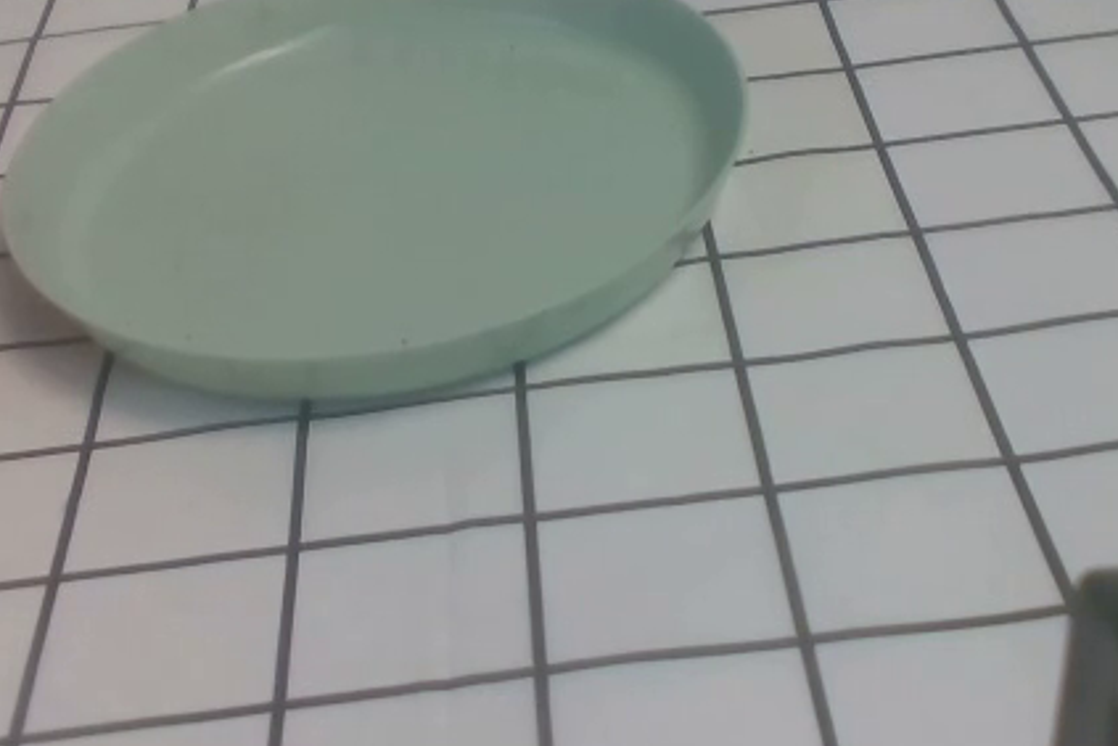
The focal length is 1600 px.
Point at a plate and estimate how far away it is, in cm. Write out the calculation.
Location: (376, 178)
Endpoints: (9, 240), (744, 118)
Apparent span = √((744 - 9)² + (240 - 118)²) = 745 px
Physical span ≈ 18.6 cm
Depth = focal length × physical span / apparent span = 1600 × 18.6 / 745 = 39.9 cm
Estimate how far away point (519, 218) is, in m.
0.409
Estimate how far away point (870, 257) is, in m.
0.389
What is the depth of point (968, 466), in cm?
33.4
